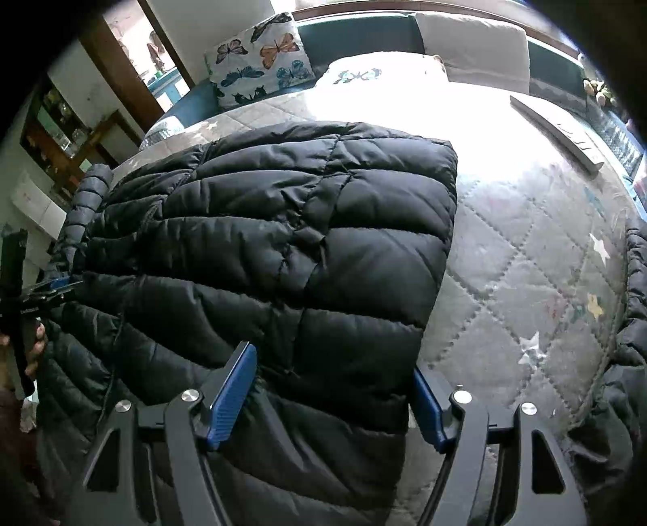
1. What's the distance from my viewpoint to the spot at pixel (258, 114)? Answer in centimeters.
26 centimeters
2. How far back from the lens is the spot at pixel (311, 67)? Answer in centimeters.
98 centimeters
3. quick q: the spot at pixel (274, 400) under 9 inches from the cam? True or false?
true
